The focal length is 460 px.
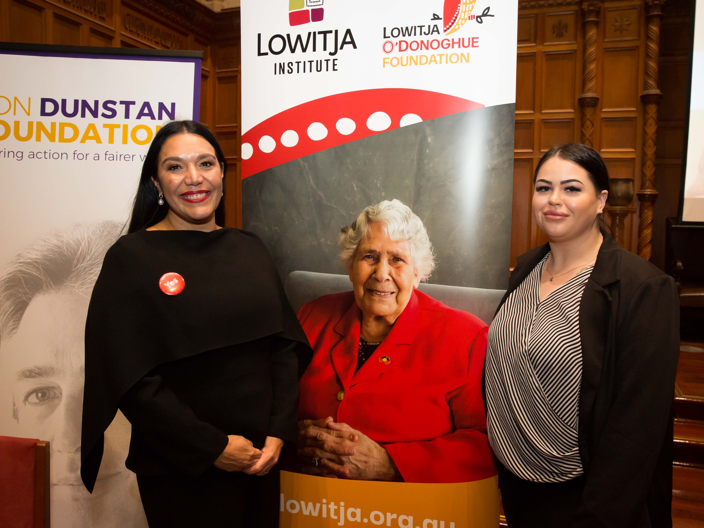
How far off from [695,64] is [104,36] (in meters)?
5.69

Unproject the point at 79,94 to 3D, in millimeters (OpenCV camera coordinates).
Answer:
(-1011, -630, 1762)

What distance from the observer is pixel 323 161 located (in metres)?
1.74

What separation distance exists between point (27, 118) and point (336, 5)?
3.96 ft

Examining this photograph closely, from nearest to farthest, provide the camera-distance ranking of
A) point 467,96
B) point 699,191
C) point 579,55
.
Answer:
1. point 467,96
2. point 699,191
3. point 579,55

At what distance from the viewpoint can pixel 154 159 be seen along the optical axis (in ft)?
4.32

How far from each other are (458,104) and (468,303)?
697mm

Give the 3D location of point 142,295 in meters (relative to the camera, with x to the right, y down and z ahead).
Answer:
(-0.53, 0.08, 1.20)

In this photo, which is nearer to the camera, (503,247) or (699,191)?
(503,247)

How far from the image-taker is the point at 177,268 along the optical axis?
1.25 meters

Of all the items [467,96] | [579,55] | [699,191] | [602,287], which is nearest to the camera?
[602,287]

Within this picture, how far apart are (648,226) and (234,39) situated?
560 cm

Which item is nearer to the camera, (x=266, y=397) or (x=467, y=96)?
(x=266, y=397)

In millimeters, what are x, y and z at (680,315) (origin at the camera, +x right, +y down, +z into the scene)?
(3455, 541, 4737)

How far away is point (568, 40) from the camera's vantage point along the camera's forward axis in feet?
17.2

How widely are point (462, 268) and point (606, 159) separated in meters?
4.57

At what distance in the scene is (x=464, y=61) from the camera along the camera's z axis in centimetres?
159

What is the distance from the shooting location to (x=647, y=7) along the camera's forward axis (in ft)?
15.9

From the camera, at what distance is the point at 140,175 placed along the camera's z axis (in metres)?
1.43

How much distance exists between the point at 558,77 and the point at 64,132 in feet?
17.2

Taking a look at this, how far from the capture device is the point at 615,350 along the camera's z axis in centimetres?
112

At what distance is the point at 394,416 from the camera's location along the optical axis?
164 cm

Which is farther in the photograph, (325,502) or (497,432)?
(325,502)
